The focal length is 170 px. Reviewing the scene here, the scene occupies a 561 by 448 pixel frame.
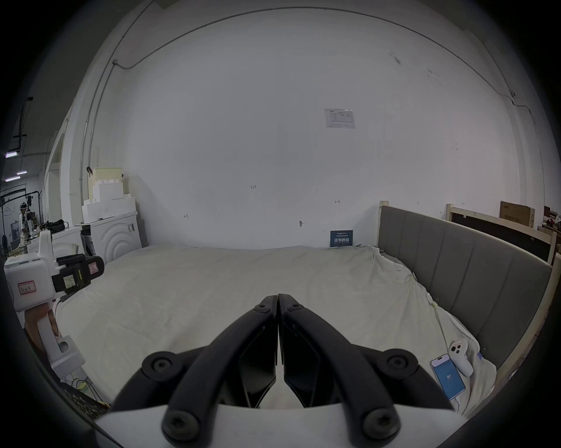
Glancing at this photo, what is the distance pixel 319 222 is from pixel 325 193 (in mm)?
224

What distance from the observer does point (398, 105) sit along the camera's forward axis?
0.92 meters

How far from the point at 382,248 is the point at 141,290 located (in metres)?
1.44

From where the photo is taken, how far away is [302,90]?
1002 mm

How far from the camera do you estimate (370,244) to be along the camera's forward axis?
1.20 meters

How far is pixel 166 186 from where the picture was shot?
4.175 ft

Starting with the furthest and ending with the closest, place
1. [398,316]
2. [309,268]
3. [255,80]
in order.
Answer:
[255,80] → [309,268] → [398,316]

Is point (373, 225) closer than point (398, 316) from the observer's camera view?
No

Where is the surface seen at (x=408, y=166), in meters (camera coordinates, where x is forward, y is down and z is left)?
(1.036, -0.474, -1.033)

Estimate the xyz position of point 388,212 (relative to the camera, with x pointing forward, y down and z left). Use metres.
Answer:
(0.933, -0.081, -0.697)

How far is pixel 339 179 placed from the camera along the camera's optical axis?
3.704ft

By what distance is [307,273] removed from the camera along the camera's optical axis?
0.80m

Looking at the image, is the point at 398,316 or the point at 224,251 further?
the point at 224,251

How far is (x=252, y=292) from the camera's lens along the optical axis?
0.67m

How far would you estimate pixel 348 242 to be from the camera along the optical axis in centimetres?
121.4

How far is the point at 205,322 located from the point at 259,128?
1.24 m

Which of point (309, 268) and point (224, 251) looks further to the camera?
point (224, 251)

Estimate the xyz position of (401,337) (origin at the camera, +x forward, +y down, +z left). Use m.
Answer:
(0.332, 0.338, -0.363)

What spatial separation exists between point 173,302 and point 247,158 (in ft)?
3.41

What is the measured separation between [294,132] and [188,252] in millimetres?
1201

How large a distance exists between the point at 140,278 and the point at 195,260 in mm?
393

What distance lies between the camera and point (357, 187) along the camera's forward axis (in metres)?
1.13

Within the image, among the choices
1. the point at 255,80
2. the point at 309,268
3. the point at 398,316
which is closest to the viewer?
the point at 398,316
